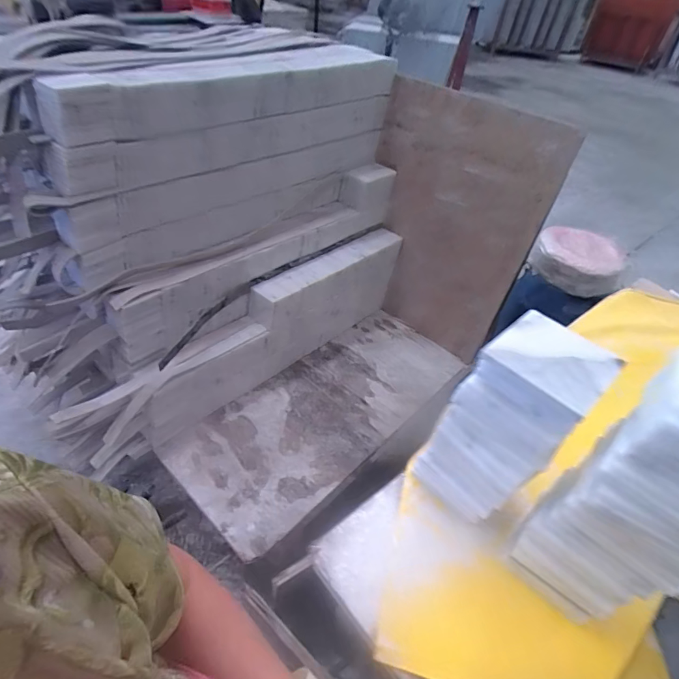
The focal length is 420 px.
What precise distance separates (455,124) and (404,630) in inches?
52.95

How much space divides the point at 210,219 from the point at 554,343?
1005 millimetres

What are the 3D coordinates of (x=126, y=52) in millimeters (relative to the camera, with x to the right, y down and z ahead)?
(-493, -665, 981)

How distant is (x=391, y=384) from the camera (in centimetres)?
148.1

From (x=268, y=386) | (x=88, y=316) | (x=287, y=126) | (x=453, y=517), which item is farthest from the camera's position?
(x=268, y=386)

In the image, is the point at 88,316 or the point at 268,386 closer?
the point at 88,316

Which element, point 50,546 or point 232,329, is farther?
point 232,329

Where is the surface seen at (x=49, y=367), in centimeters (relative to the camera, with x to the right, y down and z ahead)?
(-72.6, 7.1, 105.9)

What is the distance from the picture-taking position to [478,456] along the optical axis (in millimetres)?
474

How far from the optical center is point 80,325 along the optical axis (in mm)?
1089

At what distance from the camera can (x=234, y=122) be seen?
106.7cm

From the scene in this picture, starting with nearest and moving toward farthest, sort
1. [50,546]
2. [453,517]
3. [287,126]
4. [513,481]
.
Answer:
[50,546] < [513,481] < [453,517] < [287,126]

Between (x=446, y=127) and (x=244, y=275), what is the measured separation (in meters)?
0.796

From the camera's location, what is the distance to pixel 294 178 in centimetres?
134.8

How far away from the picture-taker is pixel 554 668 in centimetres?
44.9

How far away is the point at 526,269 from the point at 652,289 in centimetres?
63.9

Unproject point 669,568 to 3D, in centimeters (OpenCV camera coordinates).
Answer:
(27.3, 18.9, 35.0)

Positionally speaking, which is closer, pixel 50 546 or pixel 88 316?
pixel 50 546

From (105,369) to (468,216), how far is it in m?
1.243

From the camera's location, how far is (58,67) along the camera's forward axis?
0.846 metres

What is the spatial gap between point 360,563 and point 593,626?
0.877ft

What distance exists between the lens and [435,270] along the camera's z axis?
156.1 cm

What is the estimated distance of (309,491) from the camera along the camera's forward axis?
1137 millimetres
